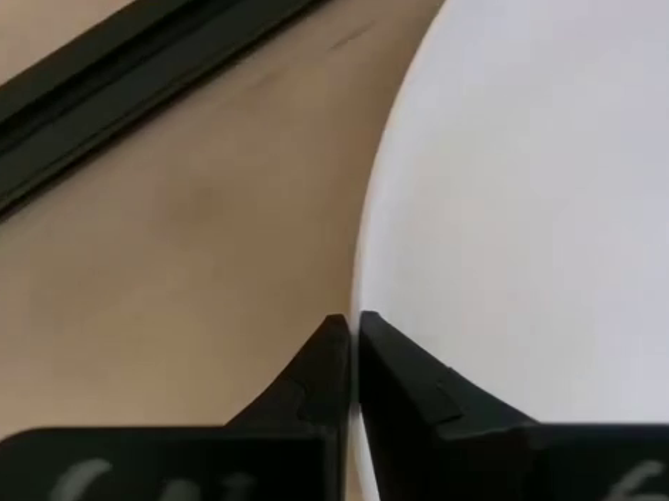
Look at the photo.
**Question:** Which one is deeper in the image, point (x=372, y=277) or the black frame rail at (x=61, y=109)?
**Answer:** Point (x=372, y=277) sits farther back.

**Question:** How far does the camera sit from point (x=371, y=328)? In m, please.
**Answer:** About 0.097 m.

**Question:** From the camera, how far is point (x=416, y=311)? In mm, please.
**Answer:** Roughly 123 mm.

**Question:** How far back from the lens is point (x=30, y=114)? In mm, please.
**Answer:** The depth is 96 mm.

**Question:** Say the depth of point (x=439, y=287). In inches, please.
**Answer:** 4.9 in or so.

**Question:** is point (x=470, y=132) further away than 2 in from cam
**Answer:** Yes

